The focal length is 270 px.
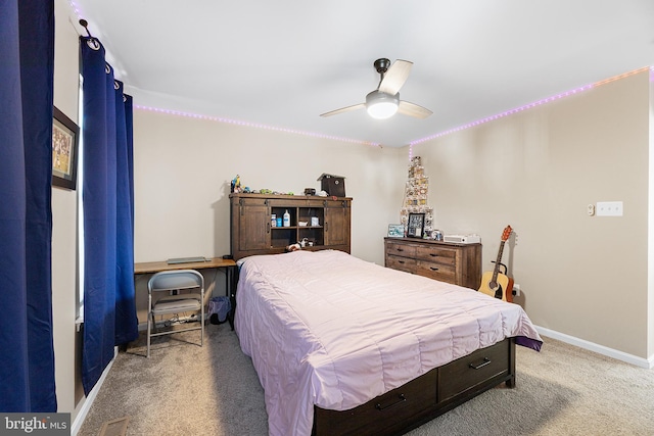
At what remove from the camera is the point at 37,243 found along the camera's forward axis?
103cm

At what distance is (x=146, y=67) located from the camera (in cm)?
226

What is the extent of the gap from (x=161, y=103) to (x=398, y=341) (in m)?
3.32

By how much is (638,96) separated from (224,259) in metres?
4.30

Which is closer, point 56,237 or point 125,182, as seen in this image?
point 56,237

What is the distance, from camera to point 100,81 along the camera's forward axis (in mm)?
1801

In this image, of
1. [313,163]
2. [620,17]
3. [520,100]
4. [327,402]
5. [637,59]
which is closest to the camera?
[327,402]

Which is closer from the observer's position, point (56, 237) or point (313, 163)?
point (56, 237)

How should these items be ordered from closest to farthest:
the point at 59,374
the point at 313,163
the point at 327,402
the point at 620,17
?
the point at 327,402, the point at 59,374, the point at 620,17, the point at 313,163

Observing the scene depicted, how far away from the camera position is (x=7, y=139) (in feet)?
2.53

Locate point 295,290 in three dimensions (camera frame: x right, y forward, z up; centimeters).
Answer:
(-24, 207, -57)

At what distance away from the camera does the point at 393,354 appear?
1.32 metres

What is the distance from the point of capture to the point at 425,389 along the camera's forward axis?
1523mm

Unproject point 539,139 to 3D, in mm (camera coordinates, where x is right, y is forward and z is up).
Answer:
(2328, 2922, 864)

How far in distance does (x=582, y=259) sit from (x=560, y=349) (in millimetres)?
895

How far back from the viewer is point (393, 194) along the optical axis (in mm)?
4688

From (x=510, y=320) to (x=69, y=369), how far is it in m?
2.73

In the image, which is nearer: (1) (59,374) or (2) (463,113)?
(1) (59,374)

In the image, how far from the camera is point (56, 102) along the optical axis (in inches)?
54.4

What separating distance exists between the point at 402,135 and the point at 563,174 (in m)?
2.02

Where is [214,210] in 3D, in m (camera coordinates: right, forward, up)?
(-1.44, 3.39, 0.09)

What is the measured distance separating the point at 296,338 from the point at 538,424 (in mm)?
1562

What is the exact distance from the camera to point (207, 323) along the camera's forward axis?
10.3 ft
